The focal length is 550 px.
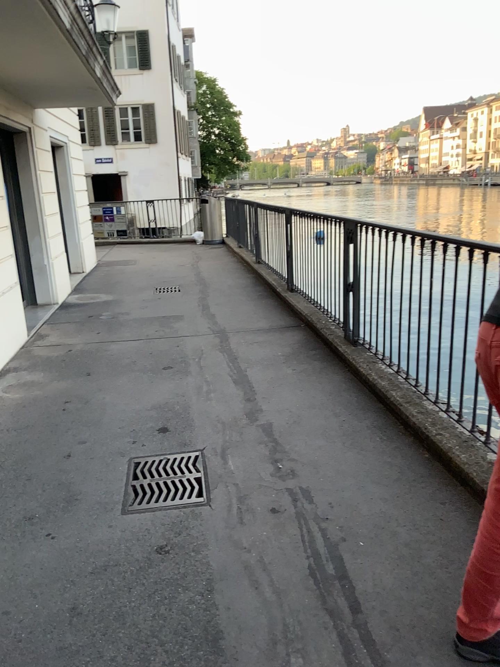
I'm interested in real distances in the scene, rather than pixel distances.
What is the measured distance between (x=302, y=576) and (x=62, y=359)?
3.34 m

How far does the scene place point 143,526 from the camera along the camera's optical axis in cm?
248

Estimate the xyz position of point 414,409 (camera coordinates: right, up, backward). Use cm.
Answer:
(94, -45, -320)

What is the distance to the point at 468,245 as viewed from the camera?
8.93ft

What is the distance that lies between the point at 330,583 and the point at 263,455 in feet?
3.45

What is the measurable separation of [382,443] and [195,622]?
160 centimetres

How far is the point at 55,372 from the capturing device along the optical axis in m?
4.50

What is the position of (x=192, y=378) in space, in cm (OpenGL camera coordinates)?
(-45, -36, -426)

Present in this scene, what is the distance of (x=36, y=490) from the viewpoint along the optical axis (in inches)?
110

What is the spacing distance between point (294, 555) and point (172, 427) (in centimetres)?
143

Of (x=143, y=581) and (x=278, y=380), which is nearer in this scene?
(x=143, y=581)

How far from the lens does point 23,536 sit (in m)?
2.42

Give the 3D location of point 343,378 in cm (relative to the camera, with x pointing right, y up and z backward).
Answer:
(71, -35, -423)

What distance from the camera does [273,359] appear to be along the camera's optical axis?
4.62m

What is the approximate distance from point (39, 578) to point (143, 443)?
3.82 ft

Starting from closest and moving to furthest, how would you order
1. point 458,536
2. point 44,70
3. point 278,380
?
point 458,536, point 278,380, point 44,70

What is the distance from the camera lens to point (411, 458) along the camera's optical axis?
9.68 feet

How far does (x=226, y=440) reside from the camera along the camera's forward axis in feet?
10.7

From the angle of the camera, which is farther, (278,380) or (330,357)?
(330,357)

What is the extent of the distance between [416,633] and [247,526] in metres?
0.85

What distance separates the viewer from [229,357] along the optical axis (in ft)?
15.4

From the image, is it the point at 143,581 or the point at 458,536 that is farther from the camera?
the point at 458,536

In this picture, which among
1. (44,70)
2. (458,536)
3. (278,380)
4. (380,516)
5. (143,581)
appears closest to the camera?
(143,581)
